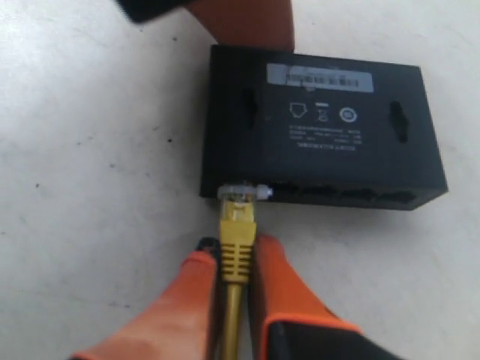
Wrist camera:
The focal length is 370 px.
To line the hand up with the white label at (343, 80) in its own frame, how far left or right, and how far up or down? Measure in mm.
38 mm right / 54 mm up
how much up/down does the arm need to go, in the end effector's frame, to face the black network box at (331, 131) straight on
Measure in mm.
39 mm up
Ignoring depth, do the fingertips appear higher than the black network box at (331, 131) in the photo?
no
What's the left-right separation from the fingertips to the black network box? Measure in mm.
31 mm right
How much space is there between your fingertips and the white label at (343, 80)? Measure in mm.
about 73 mm
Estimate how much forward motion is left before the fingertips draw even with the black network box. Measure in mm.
about 18 mm
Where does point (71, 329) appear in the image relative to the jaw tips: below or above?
below
